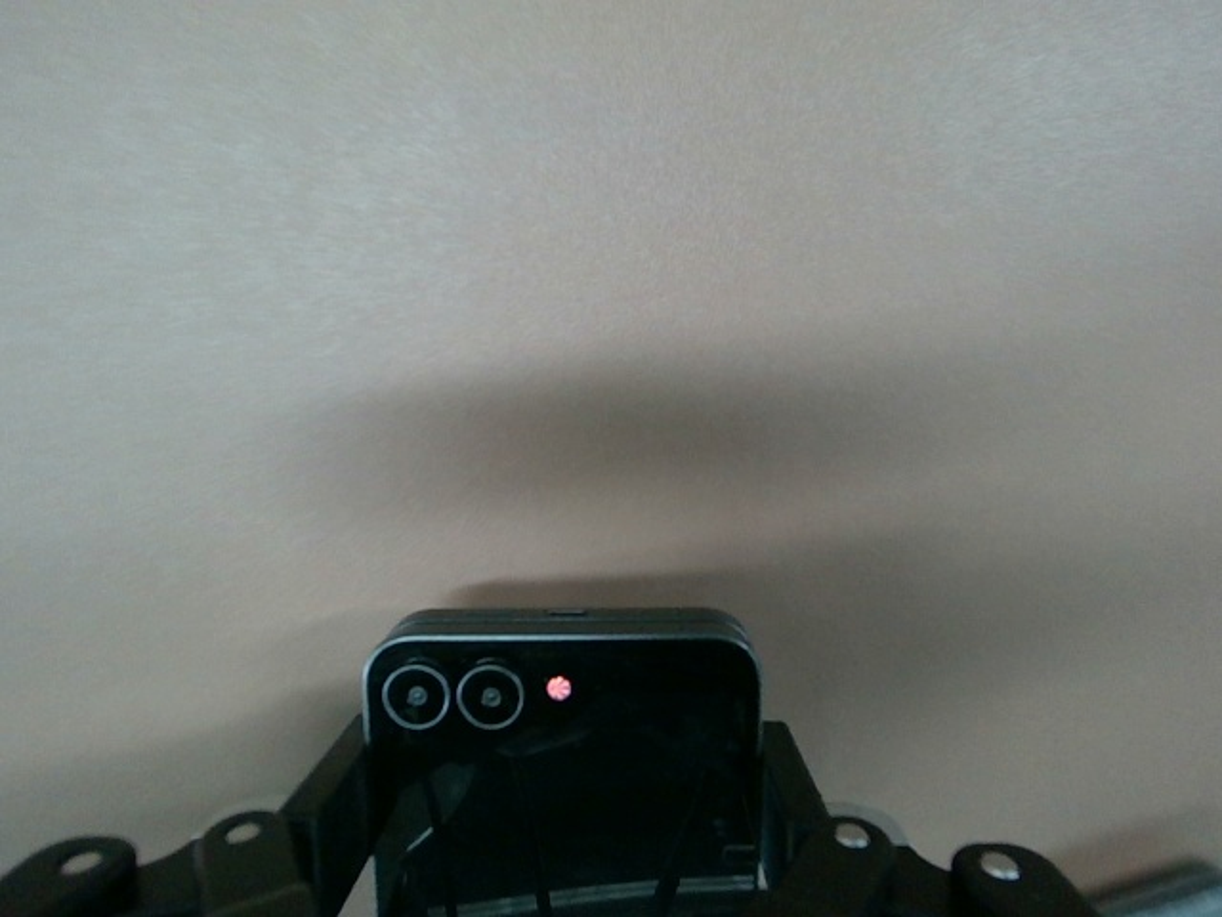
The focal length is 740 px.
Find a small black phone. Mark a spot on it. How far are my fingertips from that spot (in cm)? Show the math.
Where the fingertips would meet: at (570, 746), depth: about 16.4 cm
Small black phone: at (566, 753), depth: about 13.8 cm
Ahead = object depth - fingertip depth = 13.8 - 16.4 = -2.6 cm
Right of the fingertips: about 0.1 cm
Down from the fingertips: about -0.8 cm
Total distance = sqrt(ahead^2 + right^2 + down^2) = sqrt((-2.6)^2 + 0.1^2 + (-0.8)^2) = 2.7 cm
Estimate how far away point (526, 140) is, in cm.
15.5
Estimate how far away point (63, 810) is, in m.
0.174
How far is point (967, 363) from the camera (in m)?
0.173
